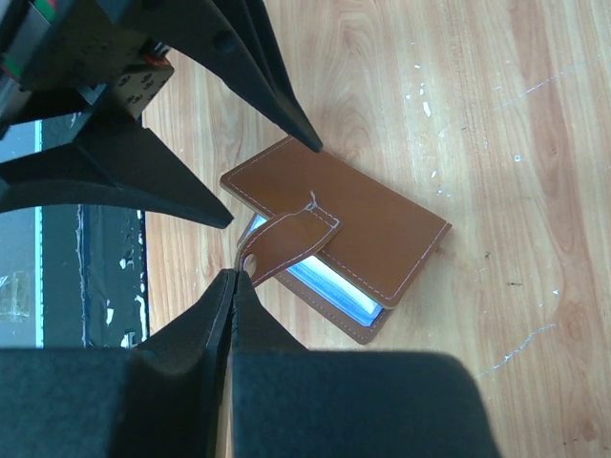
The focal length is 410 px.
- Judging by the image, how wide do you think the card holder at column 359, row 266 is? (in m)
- 0.102m
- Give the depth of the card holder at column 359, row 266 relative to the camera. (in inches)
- 7.3in or so.
